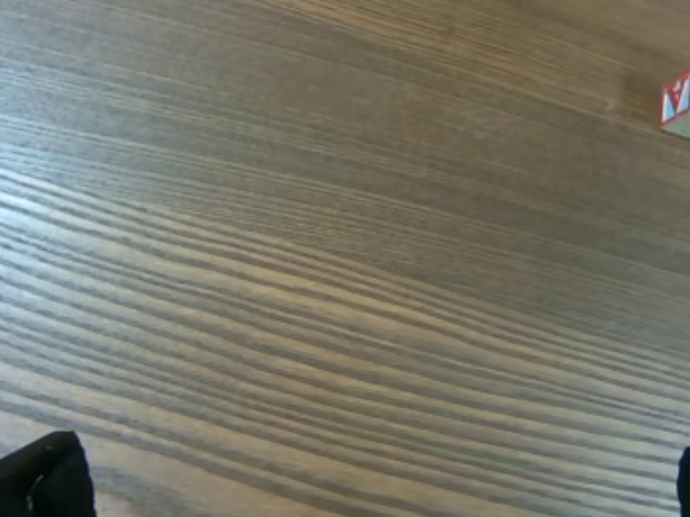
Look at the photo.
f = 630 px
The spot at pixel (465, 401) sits 31.0 cm from the camera.
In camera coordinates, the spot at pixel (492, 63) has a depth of 34.6 cm.
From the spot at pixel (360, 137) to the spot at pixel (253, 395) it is 13.8 cm.
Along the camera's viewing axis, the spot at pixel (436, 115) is 33.5 cm out.
